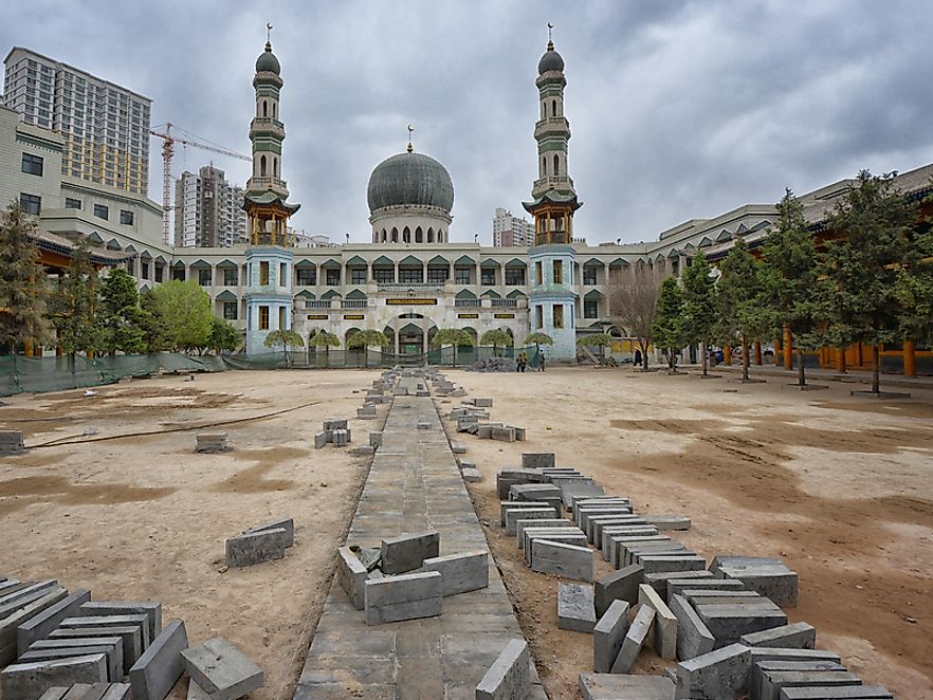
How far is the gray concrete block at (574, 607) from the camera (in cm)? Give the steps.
Endpoints: (576, 583), (576, 632)
Physical span ≈ 36.0 cm
Span in pixels = 632 − 583 = 49 px
Focal length ≈ 570 px
Distance = focal length × physical span / span in pixels = 570 × 36.0 / 49 = 418.8 cm
